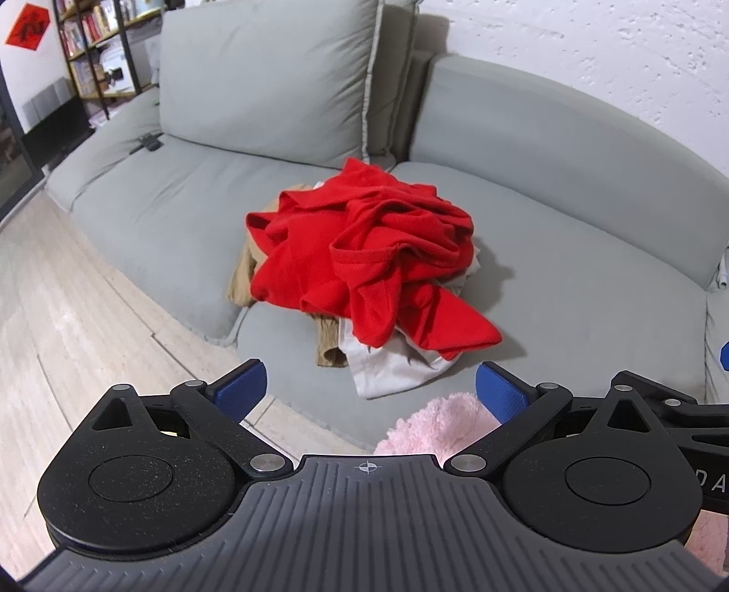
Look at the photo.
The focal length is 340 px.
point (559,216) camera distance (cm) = 66.3
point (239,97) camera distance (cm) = 70.0
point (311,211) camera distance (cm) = 41.2
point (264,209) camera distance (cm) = 65.9
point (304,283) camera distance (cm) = 35.6
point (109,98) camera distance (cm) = 129.5
